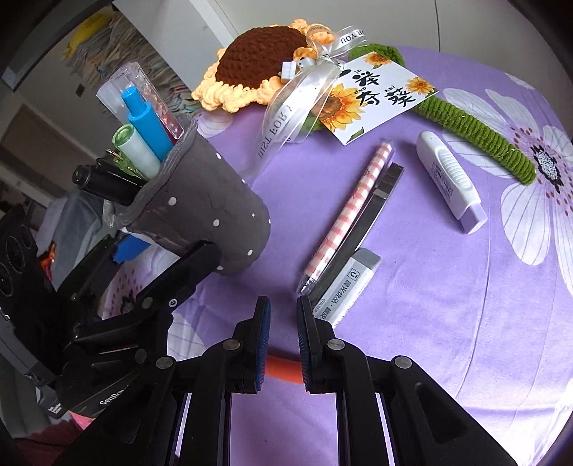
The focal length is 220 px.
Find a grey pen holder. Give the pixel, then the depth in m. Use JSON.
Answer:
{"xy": [215, 219], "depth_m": 0.109}

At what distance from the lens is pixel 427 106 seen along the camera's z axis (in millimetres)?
128

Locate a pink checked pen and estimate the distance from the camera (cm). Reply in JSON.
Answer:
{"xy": [347, 215], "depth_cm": 13.7}

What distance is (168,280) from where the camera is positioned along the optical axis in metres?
0.098

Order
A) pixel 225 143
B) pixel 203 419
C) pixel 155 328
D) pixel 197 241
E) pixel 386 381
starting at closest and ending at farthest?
1. pixel 203 419
2. pixel 386 381
3. pixel 155 328
4. pixel 197 241
5. pixel 225 143

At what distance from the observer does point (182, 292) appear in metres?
0.100

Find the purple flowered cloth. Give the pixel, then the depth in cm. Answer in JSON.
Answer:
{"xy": [412, 341], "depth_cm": 10.3}

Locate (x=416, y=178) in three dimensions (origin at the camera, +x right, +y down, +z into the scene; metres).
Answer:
(0.096, -0.048, 0.135)

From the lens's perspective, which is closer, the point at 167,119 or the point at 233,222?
the point at 167,119

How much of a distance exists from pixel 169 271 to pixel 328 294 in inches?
3.48

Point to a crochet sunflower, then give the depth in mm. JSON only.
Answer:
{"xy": [258, 61], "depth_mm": 181}

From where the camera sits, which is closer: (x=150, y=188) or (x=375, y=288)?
(x=150, y=188)

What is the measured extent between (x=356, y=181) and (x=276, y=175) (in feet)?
0.224

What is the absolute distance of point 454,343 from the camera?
0.091 meters

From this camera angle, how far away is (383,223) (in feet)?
0.441

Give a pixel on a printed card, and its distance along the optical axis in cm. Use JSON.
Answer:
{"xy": [376, 97], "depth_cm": 14.1}

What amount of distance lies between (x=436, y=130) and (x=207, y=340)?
0.258m

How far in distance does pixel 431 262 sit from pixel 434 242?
13 millimetres

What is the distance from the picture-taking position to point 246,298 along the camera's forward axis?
15.1 centimetres

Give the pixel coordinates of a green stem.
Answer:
(476, 133)

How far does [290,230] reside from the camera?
6.20 inches

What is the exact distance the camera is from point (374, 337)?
0.112 meters

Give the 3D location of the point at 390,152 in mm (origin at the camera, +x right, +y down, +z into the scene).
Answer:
(81, -71, 145)
